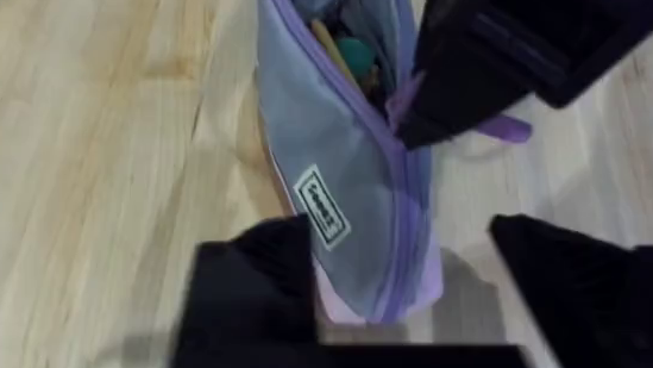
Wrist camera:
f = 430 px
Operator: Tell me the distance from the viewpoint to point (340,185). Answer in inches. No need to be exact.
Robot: 9 inches
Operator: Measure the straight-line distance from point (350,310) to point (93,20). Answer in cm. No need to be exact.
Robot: 29 centimeters
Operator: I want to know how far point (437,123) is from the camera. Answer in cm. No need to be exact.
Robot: 14 centimeters
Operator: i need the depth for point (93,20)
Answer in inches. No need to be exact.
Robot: 13 inches
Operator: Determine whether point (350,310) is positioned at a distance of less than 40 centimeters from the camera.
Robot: Yep
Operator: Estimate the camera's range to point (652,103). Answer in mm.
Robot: 346 millimeters
